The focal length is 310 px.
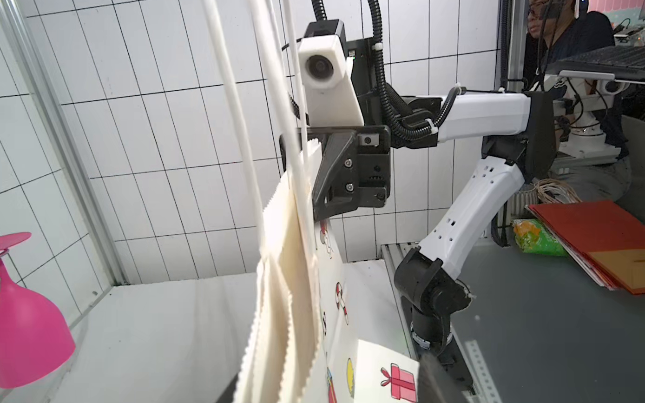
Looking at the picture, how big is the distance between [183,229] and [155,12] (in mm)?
462

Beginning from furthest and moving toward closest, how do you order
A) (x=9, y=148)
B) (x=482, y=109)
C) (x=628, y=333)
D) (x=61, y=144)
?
(x=61, y=144) > (x=9, y=148) > (x=628, y=333) > (x=482, y=109)

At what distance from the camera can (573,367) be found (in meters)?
0.46

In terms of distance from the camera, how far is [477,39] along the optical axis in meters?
0.62

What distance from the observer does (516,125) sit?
43.4cm

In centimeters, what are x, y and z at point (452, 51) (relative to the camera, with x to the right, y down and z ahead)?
(26.7, -28.8, 62.7)

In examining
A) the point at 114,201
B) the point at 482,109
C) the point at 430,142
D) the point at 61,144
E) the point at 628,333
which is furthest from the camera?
the point at 114,201

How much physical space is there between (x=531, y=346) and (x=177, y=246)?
78.4cm

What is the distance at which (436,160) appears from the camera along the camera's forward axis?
73.8 cm

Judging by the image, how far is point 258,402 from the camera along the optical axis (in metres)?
0.08

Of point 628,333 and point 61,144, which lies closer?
point 628,333

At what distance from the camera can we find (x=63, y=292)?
70.1 centimetres

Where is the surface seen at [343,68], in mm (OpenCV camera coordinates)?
(17, -96, 237)

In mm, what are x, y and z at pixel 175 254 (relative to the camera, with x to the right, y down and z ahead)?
(-382, 128, 830)

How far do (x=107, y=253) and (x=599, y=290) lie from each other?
3.571 ft

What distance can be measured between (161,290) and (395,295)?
21.69 inches

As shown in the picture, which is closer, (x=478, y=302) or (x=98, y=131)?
(x=478, y=302)

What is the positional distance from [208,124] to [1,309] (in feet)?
1.47

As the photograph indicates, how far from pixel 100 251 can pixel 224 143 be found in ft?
1.38

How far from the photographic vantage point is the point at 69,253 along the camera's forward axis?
726 mm

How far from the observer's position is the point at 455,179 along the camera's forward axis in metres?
0.76

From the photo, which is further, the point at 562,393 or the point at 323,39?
the point at 562,393

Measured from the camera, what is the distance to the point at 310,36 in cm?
23.7
